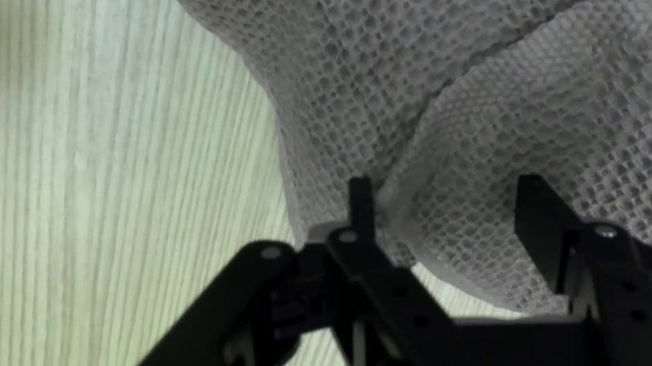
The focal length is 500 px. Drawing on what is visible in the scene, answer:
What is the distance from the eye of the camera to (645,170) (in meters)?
0.14

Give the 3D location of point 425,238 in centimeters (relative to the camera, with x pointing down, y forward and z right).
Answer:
(1.9, 16.8, 3.3)

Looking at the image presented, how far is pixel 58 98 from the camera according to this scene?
0.768 feet

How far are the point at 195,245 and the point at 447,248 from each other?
0.449 feet

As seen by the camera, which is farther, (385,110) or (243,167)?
(243,167)

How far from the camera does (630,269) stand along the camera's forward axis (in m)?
0.10

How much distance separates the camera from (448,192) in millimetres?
161

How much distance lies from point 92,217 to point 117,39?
0.290 ft

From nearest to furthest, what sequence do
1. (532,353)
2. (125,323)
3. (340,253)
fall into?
(532,353), (340,253), (125,323)

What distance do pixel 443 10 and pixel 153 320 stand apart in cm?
21.5

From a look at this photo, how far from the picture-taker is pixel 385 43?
0.514ft

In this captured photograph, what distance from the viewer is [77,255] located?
0.26 metres

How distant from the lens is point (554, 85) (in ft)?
0.48

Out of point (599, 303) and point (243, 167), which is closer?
point (599, 303)

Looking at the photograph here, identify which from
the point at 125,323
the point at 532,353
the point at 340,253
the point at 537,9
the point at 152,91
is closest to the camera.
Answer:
the point at 532,353

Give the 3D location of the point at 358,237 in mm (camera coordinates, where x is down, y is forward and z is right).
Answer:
(13, 122, 8)

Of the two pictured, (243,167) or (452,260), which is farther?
(243,167)

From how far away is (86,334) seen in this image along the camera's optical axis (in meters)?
0.28

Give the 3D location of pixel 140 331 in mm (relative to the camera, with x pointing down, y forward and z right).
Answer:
(78, 276, -97)

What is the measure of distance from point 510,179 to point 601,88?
1.48 inches

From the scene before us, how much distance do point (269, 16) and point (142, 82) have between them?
9.2 cm

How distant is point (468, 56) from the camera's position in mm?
156

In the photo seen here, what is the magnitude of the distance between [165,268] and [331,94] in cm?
14.6
